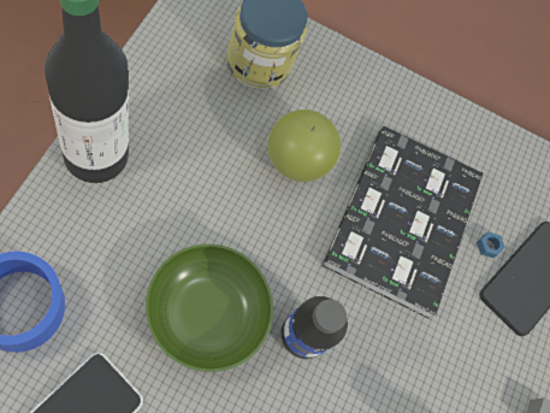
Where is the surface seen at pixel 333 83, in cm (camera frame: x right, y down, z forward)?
(7.6, -15.9, 86.5)

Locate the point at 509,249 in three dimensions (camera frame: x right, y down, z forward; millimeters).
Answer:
(280, 51, 829)

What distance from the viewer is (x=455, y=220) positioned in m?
0.806

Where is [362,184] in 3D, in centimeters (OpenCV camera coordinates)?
(10.3, -2.6, 79.9)

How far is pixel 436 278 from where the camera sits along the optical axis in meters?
0.775

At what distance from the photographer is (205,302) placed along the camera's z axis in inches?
28.61

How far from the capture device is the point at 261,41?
0.749 metres

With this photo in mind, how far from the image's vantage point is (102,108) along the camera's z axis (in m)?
0.600

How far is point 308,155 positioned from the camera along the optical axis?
74.1 cm

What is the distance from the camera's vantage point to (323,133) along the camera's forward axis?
747 mm

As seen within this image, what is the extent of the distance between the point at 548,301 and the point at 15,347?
59.3 cm

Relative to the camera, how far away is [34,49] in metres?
1.527

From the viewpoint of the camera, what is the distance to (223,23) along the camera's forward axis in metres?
0.865

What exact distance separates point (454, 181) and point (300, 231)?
200 millimetres
